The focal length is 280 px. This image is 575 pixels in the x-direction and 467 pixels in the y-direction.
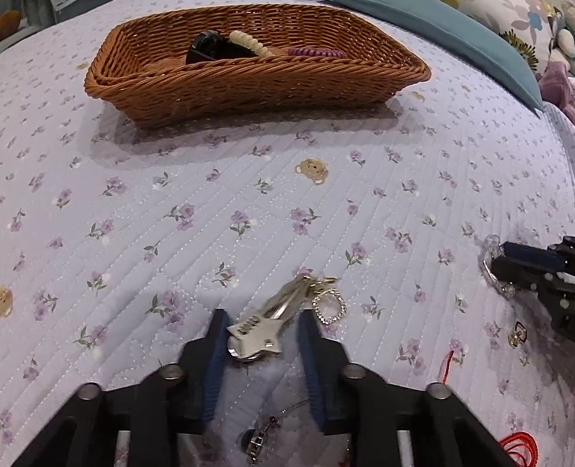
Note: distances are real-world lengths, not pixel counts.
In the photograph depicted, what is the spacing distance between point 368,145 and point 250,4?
22.5 cm

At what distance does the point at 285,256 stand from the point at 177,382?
90 mm

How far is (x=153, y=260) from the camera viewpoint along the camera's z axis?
12.9 cm

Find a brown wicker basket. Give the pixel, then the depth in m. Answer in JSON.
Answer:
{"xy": [253, 77], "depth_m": 0.167}

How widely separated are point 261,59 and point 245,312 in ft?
0.513

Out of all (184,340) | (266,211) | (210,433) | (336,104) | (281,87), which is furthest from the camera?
(336,104)

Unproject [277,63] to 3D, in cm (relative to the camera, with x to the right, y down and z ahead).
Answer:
(-0.5, -11.1, 16.2)

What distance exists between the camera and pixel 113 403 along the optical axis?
56 mm

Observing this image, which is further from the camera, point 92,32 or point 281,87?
point 92,32

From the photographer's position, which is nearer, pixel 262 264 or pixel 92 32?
pixel 262 264

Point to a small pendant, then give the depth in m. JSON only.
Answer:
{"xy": [255, 441], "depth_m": 0.091}

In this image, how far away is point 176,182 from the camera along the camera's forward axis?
0.534ft

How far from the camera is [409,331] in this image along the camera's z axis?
0.132m

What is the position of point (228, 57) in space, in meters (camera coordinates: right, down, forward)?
(-0.045, -0.142, 0.193)

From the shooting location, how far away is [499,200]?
8.30 inches

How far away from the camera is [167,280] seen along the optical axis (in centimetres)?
12.5

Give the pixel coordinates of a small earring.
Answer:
[518,334]

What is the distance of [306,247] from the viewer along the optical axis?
15.2 centimetres

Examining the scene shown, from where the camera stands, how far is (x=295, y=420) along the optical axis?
9.9 cm

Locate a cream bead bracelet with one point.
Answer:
(246, 42)

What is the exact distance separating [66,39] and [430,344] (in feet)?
2.331
